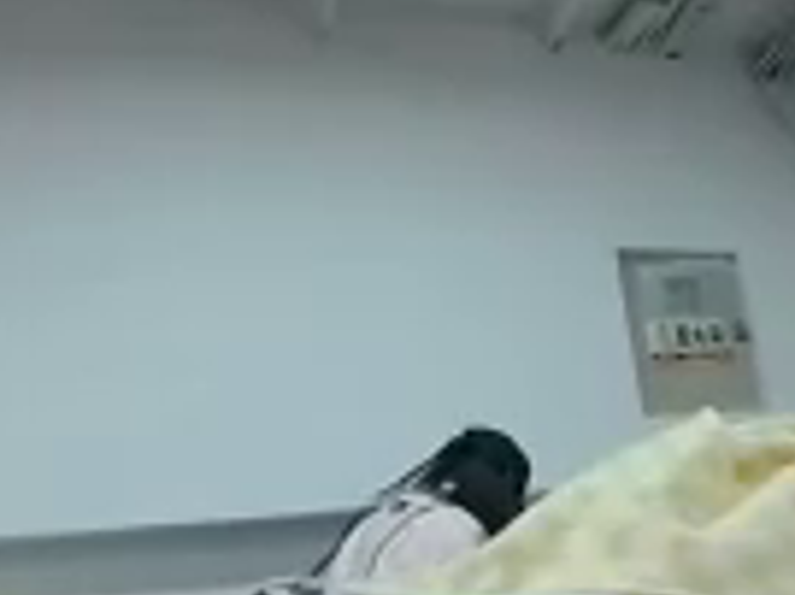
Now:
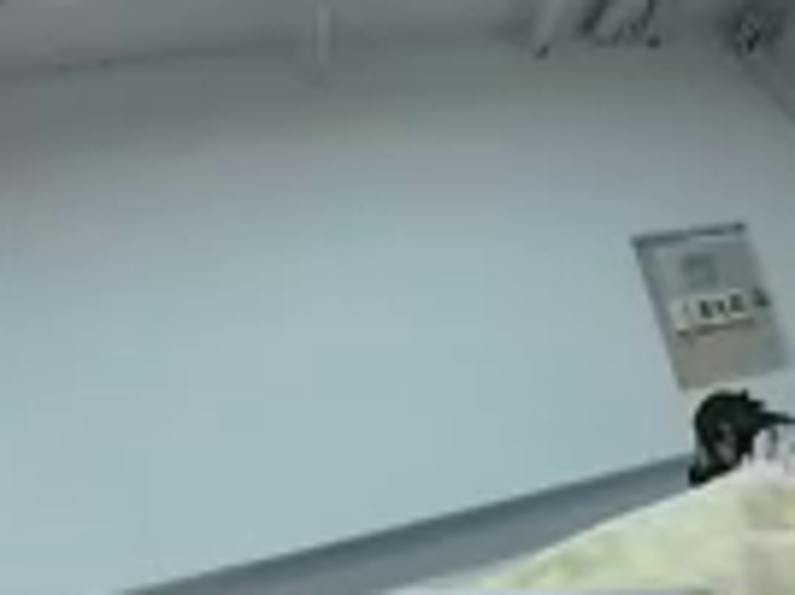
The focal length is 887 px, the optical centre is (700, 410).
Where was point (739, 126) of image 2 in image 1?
[745, 154]
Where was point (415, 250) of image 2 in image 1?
[390, 225]
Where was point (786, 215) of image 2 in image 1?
[779, 252]
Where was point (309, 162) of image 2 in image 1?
[295, 116]
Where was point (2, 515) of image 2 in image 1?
out of view
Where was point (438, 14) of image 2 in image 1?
out of view
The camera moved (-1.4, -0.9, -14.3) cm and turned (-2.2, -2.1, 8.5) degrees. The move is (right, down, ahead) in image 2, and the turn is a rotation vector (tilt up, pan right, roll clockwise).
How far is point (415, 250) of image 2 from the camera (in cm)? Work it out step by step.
In image 1: (390, 225)
Lens distortion: too large to triangulate
Estimated depth ≈ 268.9 cm
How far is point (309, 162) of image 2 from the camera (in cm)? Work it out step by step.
In image 1: (295, 116)
Lens distortion: too large to triangulate
Estimated depth ≈ 263.4 cm
